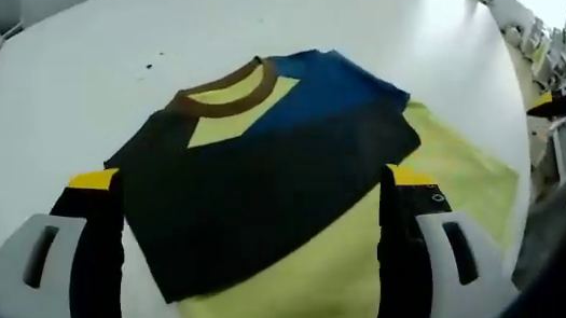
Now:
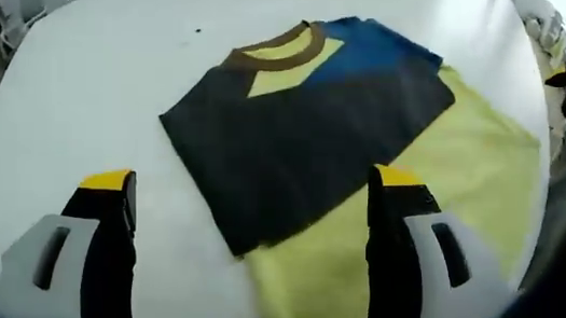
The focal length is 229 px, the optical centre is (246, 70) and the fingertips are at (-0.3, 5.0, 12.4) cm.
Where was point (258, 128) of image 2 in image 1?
[194, 182]
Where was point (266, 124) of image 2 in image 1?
[207, 176]
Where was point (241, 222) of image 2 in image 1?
[177, 272]
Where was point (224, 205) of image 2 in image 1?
[159, 256]
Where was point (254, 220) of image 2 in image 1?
[192, 269]
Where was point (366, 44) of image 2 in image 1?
[323, 82]
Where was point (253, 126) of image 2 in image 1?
[190, 179]
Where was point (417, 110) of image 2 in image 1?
[377, 158]
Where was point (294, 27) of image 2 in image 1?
[247, 64]
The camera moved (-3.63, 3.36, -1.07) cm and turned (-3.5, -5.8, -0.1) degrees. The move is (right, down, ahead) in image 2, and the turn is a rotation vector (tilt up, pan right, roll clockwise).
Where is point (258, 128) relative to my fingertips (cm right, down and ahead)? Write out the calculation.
In image 1: (194, 182)
Lens distortion: too large to triangulate
Estimated depth ≈ 19.5 cm
Right of the camera ≈ 1.0 cm
Down from the camera ≈ 5.1 cm
Offset = (right, down, depth) − fingertips = (1.0, 5.1, 19.5) − (-0.3, 5.0, 12.4) = (1.3, 0.1, 7.1) cm
Would closing now pinch that exact spot? no
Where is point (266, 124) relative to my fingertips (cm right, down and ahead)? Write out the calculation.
In image 1: (207, 176)
Lens distortion: too large to triangulate
Estimated depth ≈ 19.9 cm
Right of the camera = (x − centre x) × depth ÷ focal length = (266 − 246) × 19.9 ÷ 229 = 1.7 cm
Down from the camera = (y − centre y) × depth ÷ focal length = (124 − 70) × 19.9 ÷ 229 = 4.7 cm
Offset = (right, down, depth) − fingertips = (1.7, 4.7, 19.9) − (-0.3, 5.0, 12.4) = (2.0, -0.3, 7.5) cm
Would closing now pinch that exact spot? no
